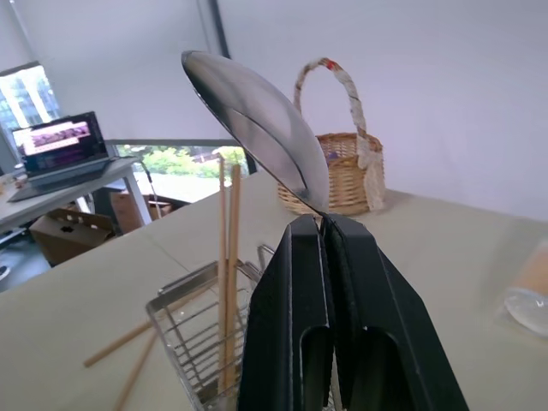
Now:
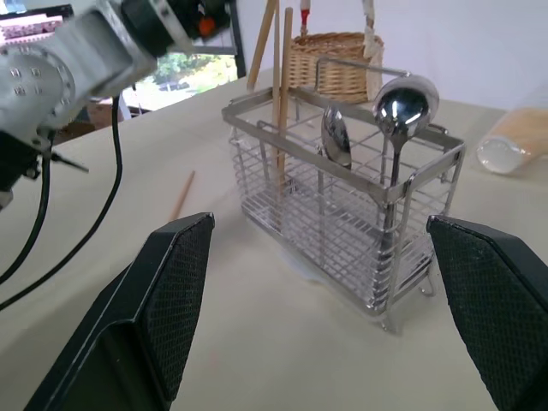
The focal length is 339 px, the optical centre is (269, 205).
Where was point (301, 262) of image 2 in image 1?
out of view
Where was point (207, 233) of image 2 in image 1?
on the gripper
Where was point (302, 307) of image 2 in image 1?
out of view
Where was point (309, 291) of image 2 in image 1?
out of view
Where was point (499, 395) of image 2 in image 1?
on the gripper
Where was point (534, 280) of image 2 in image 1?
on the gripper
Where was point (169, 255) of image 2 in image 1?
on the gripper
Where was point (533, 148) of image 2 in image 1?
out of view
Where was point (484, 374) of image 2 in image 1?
on the gripper
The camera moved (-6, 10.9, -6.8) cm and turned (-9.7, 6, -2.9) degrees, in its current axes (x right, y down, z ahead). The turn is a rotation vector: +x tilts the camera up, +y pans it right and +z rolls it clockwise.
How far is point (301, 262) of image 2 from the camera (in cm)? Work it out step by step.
Same point in image 1: out of view, so can't triangulate
Depth ≈ 34.5 cm
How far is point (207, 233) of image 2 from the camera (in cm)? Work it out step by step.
Same point in image 1: it moves with the camera, so can't triangulate
Depth ≈ 9.7 cm
